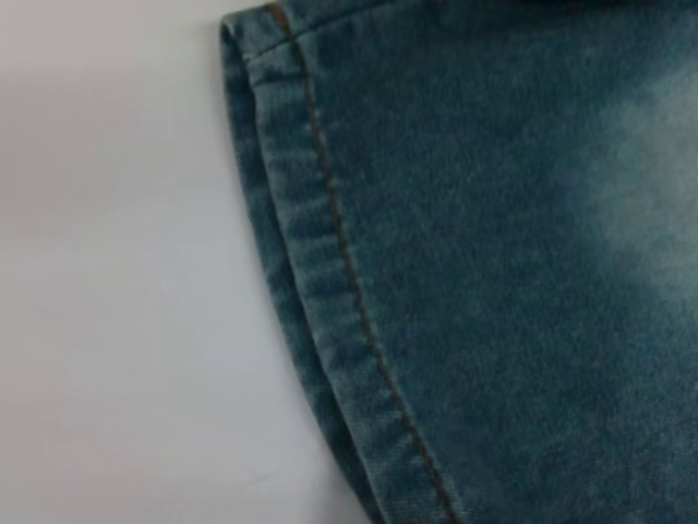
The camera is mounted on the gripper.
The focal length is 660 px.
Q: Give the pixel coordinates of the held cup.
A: The camera can't see the held cup from here.
Q: Compute the depth of the surface at (219, 285) in camera coordinates. Measure in centimetres.
A: 19.6 centimetres
Q: What is the Euclidean distance between the surface at (440, 64) and the surface at (670, 457) (centimetres)?
A: 12.8 centimetres
